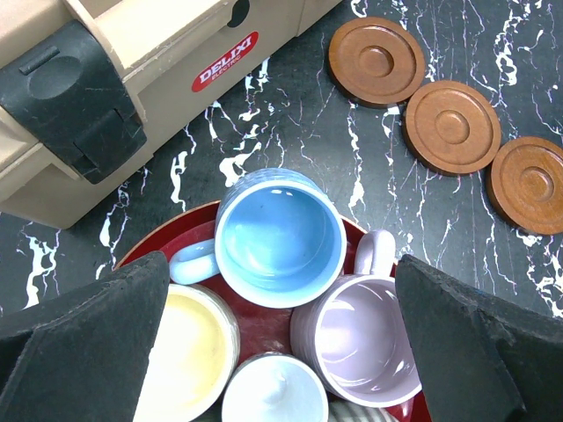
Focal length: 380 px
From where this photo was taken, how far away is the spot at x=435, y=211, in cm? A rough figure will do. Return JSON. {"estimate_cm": 39}
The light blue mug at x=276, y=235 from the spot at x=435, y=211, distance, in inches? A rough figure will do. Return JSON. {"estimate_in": 7}
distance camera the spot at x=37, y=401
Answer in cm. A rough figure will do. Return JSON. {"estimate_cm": 7}
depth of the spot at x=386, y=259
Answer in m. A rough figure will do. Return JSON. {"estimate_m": 0.29}
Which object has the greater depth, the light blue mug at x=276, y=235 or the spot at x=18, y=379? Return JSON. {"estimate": "light blue mug at x=276, y=235"}
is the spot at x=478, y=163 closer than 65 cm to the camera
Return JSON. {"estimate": true}
